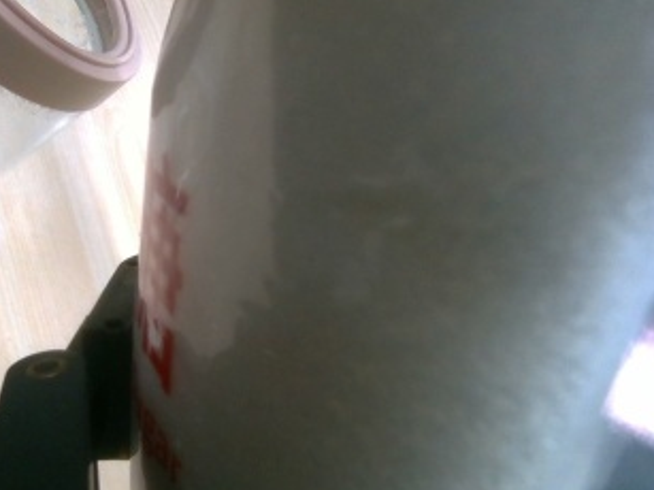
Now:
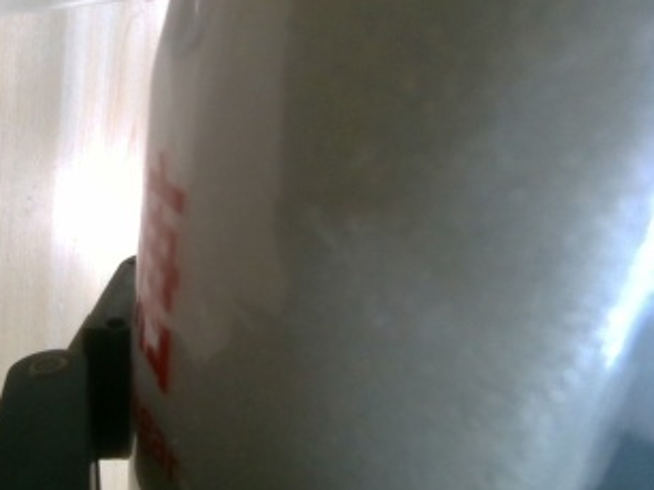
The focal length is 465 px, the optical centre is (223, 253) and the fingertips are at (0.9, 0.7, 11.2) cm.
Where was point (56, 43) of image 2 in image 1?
[56, 184]
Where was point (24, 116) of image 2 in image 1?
[49, 256]
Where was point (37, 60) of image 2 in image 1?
[44, 205]
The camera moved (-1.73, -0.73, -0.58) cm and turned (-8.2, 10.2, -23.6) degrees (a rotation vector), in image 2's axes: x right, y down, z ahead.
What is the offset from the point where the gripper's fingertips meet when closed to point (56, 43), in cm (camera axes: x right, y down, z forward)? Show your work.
Same point in image 1: (56, 184)
Lens distortion: small
Corrected for the turn = (56, 184) rotated by (8.2, -10.2, 23.6) degrees = (10, 19)
Disparity in x = 10 − 56 = -46 px
Pixels from centre = 10 − 223 = -213 px
Depth = (focal length × move right − pixels from centre × move ahead) ÷ disparity = (465 × (-1.73) − (-213) × (-0.58)) ÷ (-46) = (-804.45 − 123.54) ÷ (-46) = -927.99 ÷ (-46) = 20.2 cm
Right of the camera = (x − centre x) × depth ÷ focal length = (56 − 223) × 20.2 ÷ 465 = -7.3 cm
Down from the camera = (y − centre y) × depth ÷ focal length = (43 − 253) × 20.2 ÷ 465 = -9.1 cm
From the fingertips = (right, down, depth) − fingertips = (-7.3, -9.1, 20.2) − (0.9, 0.7, 11.2) = (-8.2, -9.8, 9.0) cm
Between the fingers? no
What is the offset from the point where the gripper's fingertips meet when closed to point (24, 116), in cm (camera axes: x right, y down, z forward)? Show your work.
Same point in image 1: (49, 256)
Lens distortion: small
Corrected for the turn = (49, 256) rotated by (8.2, -10.2, 23.6) degrees = (-26, 92)
Disparity in x = -26 − 24 = -50 px
Pixels from centre = -26 − 223 = -249 px
Depth = (focal length × move right − pixels from centre × move ahead) ÷ disparity = (465 × (-1.73) − (-249) × (-0.58)) ÷ (-50) = (-804.45 − 144.42) ÷ (-50) = -948.87 ÷ (-50) = 19.0 cm
Right of the camera = (x − centre x) × depth ÷ focal length = (24 − 223) × 19.0 ÷ 465 = -8.1 cm
Down from the camera = (y − centre y) × depth ÷ focal length = (116 − 253) × 19.0 ÷ 465 = -5.6 cm
From the fingertips = (right, down, depth) − fingertips = (-8.1, -5.6, 19.0) − (0.9, 0.7, 11.2) = (-9.0, -6.3, 7.8) cm
Between the fingers? no
